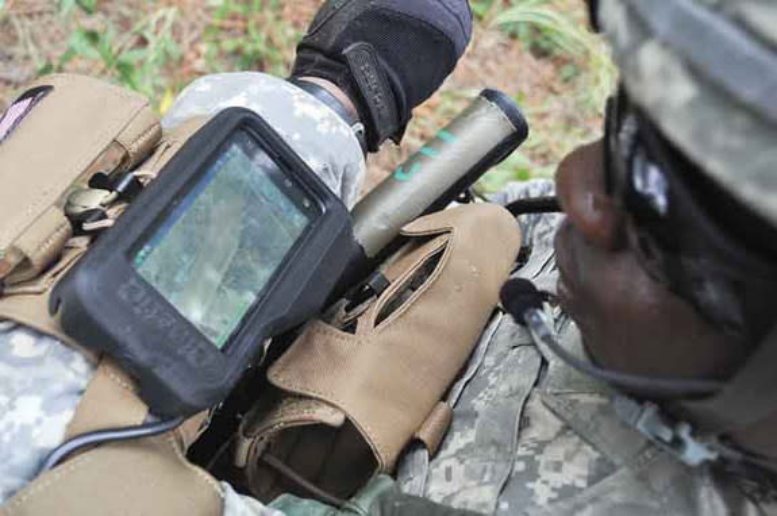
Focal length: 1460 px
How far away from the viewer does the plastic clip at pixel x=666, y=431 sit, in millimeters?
I'd estimate 644 millimeters.
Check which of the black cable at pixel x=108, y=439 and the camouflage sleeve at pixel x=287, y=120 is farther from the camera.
The camouflage sleeve.
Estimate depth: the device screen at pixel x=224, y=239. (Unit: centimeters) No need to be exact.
That's 71 centimeters.
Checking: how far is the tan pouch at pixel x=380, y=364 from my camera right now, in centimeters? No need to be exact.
Approximately 74 centimeters.
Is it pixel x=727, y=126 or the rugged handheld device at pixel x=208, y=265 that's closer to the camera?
Pixel x=727, y=126 is in front.
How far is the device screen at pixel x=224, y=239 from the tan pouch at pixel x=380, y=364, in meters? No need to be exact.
Estimated: 0.10 meters.
